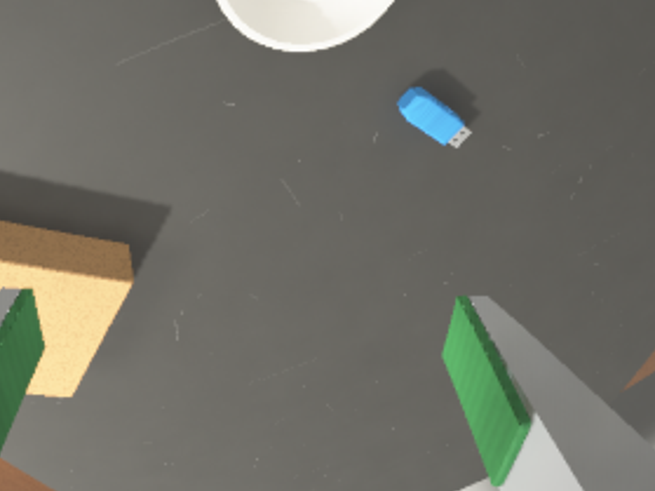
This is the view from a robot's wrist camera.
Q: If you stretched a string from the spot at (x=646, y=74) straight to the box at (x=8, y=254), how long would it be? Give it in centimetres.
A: 38.2 cm
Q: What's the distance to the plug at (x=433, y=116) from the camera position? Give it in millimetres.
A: 271 mm
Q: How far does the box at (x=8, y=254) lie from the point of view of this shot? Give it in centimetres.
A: 22.8 cm
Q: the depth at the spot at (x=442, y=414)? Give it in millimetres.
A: 665 mm
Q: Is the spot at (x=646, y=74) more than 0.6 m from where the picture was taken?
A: No
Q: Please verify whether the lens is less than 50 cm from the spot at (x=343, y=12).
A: Yes
